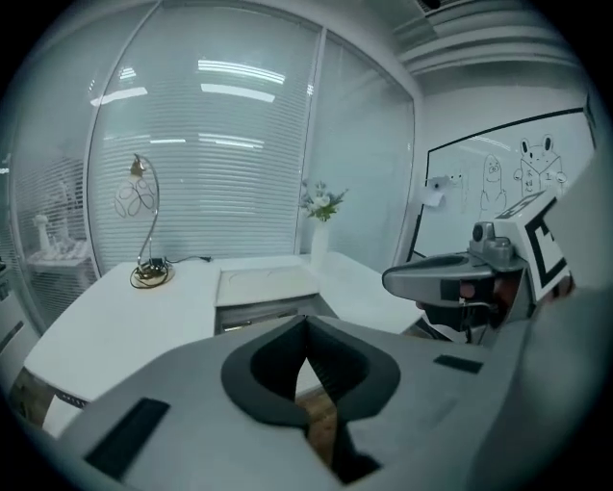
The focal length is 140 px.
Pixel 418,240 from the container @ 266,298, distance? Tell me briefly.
roughly 51 in

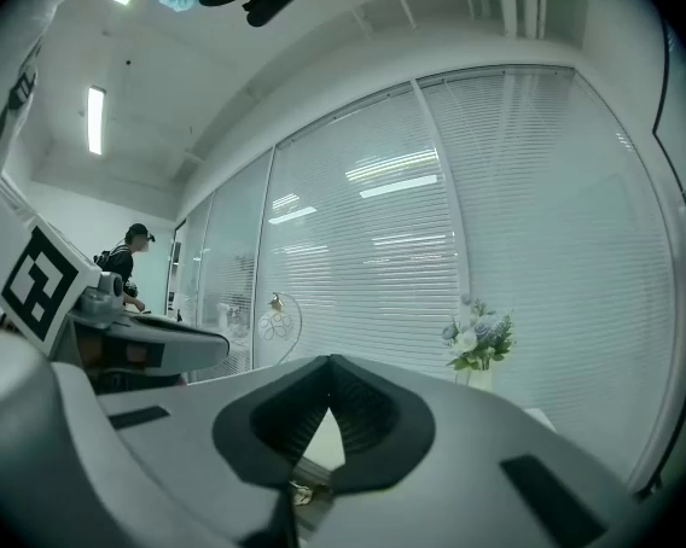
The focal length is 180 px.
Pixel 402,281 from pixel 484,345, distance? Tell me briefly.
roughly 15 in

